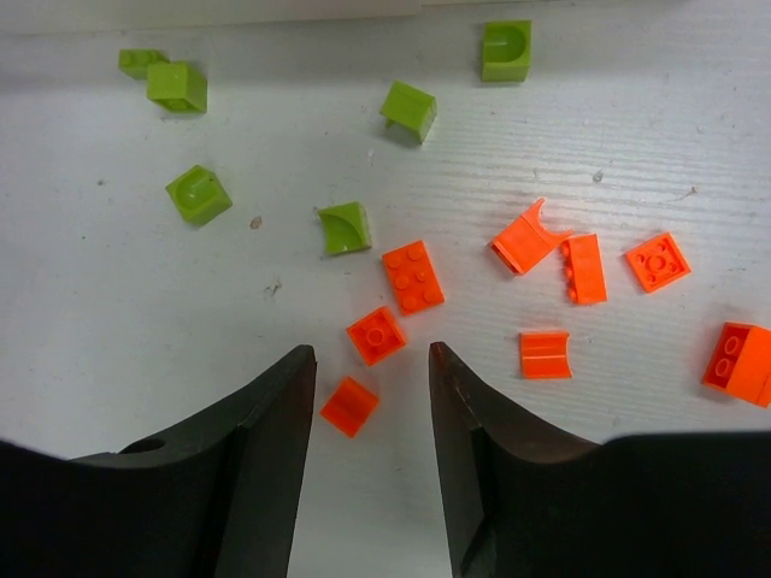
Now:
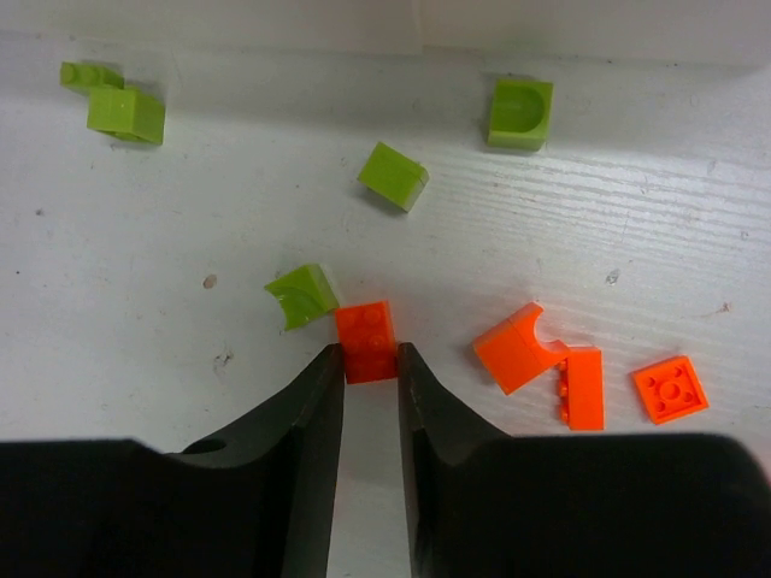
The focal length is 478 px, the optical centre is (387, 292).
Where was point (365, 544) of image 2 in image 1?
[413, 439]
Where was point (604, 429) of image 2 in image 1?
[607, 302]
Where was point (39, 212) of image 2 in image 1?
[100, 182]
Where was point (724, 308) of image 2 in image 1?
[693, 191]
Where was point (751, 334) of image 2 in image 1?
[717, 209]
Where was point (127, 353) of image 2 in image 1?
[185, 296]
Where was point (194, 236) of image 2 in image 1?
[240, 186]
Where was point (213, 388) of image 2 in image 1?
[265, 316]
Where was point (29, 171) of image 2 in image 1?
[90, 149]
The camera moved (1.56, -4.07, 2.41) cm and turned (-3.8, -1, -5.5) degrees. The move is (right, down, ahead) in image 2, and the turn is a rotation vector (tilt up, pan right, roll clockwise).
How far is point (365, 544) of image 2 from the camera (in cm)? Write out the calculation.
Match in image 1: (413, 439)
Lens distortion: small
Without the rotation = (413, 439) rotated by (3.8, 1, 5.5) degrees = (408, 407)
Disparity in y = 407 - 544 = -137 px
Pixels from centre = 407 - 292 = 115 px
Depth = (focal length * move down - pixels from centre * move ahead) / disparity = (478 * (-4.07) - 115 * 2.41) / (-137) = (-1945.46 - 277.15) / (-137) = -2222.61 / (-137) = 16.2 cm
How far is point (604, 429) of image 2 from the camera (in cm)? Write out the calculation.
Match in image 1: (607, 302)
Lens distortion: small
Without the rotation = (607, 302) rotated by (3.8, 1, 5.5) degrees = (617, 292)
Disparity in y = 292 - 429 = -137 px
Pixels from centre = 292 - 292 = 0 px
Depth = (focal length * move down - pixels from centre * move ahead) / disparity = (478 * (-4.07) - 0 * 2.41) / (-137) = (-1945.46 - 0) / (-137) = -1945.46 / (-137) = 14.2 cm
